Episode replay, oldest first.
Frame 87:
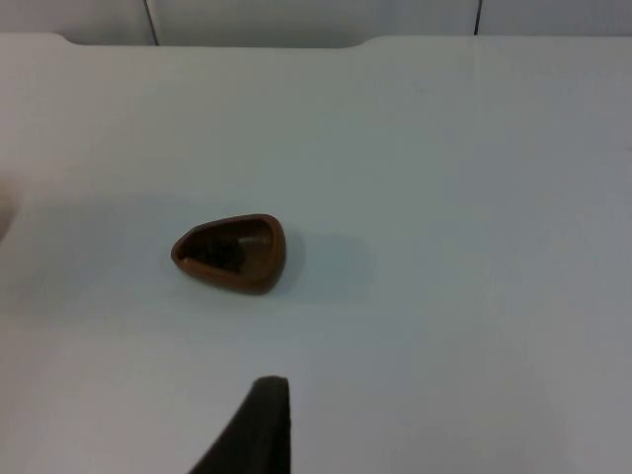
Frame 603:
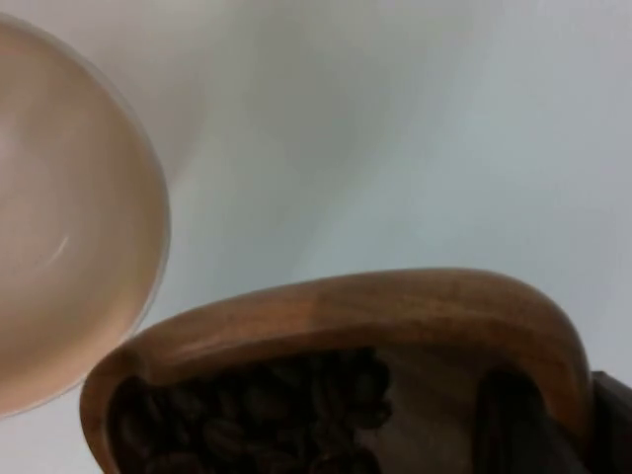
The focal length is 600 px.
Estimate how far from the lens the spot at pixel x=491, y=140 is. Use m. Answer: 0.375 m
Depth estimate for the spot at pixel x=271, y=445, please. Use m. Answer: 0.132 m
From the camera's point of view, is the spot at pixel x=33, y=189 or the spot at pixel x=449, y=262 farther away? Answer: The spot at pixel x=449, y=262
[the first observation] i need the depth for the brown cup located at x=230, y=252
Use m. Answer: 0.496 m
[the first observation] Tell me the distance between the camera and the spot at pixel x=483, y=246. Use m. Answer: 0.502 m
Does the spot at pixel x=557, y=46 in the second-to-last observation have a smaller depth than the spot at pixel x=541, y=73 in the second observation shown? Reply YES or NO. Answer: NO
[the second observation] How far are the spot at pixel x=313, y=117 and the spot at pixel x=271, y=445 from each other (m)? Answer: 0.246 m
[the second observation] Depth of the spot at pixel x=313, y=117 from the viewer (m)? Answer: 0.346 m
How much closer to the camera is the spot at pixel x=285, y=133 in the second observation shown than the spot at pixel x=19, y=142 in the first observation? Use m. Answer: 0.290 m
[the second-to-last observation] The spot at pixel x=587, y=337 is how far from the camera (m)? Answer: 0.439 m
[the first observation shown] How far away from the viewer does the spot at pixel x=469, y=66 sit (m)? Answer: 0.674 m
